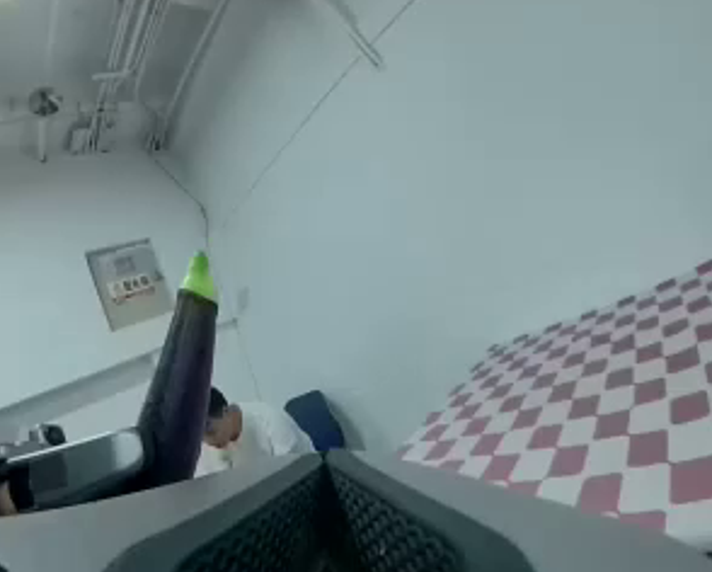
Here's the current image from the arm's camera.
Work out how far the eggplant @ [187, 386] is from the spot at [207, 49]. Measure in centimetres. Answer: 253.9 cm
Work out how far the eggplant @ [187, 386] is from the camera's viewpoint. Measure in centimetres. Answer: 20.1 cm
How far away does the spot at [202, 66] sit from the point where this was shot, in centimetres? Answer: 209.4 cm
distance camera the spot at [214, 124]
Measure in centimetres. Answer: 223.7 cm
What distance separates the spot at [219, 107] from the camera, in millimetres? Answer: 2160 mm
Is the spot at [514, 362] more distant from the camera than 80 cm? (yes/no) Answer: yes
